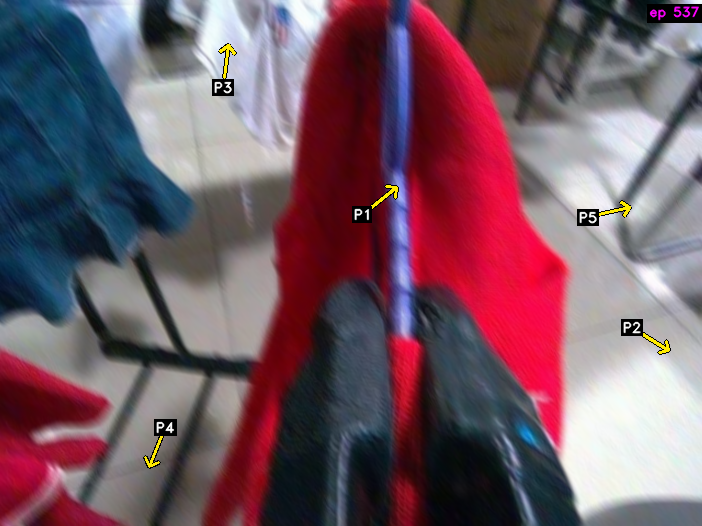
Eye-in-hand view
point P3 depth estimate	63 cm.
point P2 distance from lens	104 cm.
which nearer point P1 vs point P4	Point P1.
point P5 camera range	139 cm.
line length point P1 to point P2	120 cm.
